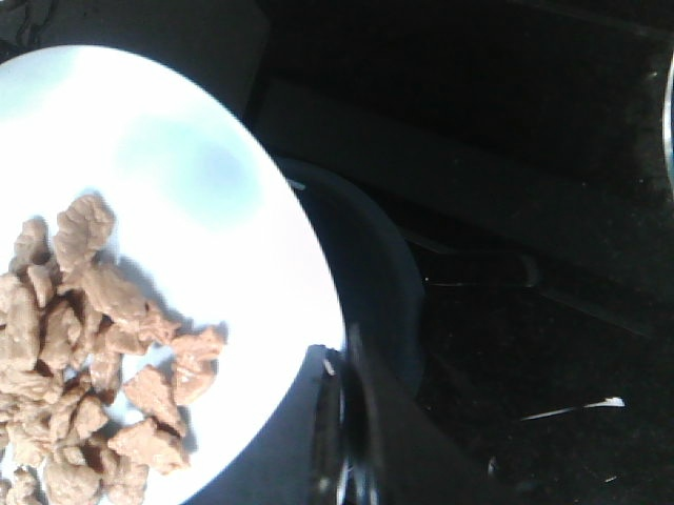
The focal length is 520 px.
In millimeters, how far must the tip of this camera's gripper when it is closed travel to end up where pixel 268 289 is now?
38

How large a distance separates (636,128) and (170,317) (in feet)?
0.541

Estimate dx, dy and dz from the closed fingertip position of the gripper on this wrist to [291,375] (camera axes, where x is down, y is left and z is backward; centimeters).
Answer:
(0.5, 1.5, -2.5)

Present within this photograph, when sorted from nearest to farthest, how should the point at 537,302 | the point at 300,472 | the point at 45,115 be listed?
the point at 300,472
the point at 45,115
the point at 537,302

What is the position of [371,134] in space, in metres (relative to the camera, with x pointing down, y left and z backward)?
(-0.040, -0.014, -0.197)

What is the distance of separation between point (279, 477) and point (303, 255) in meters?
0.064

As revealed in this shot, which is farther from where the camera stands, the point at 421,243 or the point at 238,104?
the point at 238,104

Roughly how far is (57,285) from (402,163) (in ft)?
0.413

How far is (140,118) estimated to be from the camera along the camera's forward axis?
0.143 metres

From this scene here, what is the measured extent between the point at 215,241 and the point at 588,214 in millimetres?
124

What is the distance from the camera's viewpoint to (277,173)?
0.121 meters

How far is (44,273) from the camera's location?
170mm

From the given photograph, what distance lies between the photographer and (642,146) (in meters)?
0.174

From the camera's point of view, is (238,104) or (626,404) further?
(238,104)

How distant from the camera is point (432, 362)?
0.189m

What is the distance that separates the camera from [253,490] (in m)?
0.064

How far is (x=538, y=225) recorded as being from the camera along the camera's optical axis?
0.182 m

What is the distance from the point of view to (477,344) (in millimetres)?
185

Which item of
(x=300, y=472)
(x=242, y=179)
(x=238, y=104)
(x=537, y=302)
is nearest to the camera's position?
(x=300, y=472)

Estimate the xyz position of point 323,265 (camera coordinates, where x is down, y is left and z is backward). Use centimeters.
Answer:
(0.6, 0.2, -11.9)

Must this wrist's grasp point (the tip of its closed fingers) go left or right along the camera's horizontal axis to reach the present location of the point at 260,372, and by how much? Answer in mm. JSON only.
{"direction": "left", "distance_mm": 24}

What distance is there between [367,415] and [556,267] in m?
0.122

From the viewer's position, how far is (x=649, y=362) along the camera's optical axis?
17.0 centimetres

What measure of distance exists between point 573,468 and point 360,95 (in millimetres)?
151

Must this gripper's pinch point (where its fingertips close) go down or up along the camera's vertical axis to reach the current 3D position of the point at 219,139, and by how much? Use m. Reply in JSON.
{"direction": "up", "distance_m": 0.057}

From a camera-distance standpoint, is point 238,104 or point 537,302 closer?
point 537,302

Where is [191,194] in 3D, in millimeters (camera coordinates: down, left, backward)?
(-13, 41, -150)
